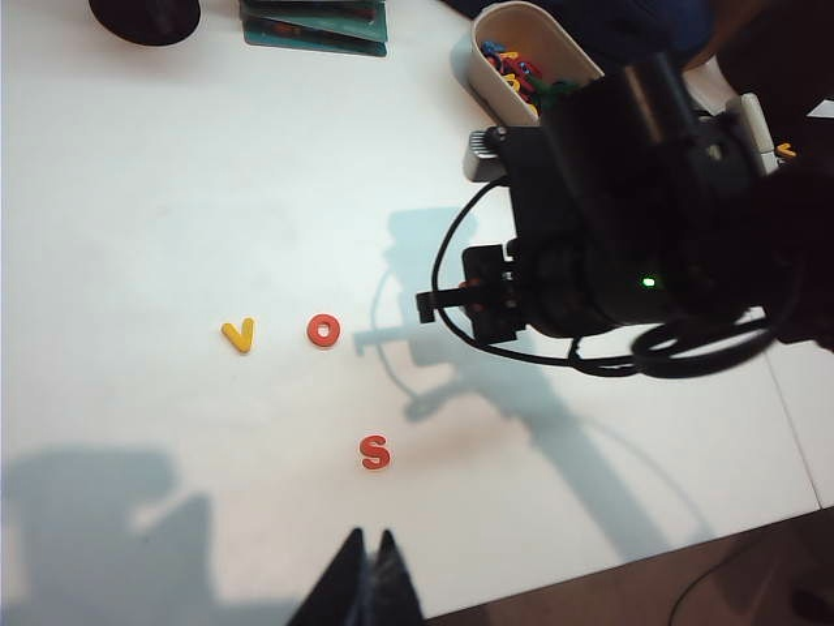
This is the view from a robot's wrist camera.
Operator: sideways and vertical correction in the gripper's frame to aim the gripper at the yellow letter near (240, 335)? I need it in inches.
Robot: Left by 5.0 inches, down by 5.4 inches.
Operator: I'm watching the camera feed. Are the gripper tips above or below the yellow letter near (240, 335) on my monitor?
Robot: Below.
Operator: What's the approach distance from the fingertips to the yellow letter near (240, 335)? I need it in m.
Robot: 0.294 meters.
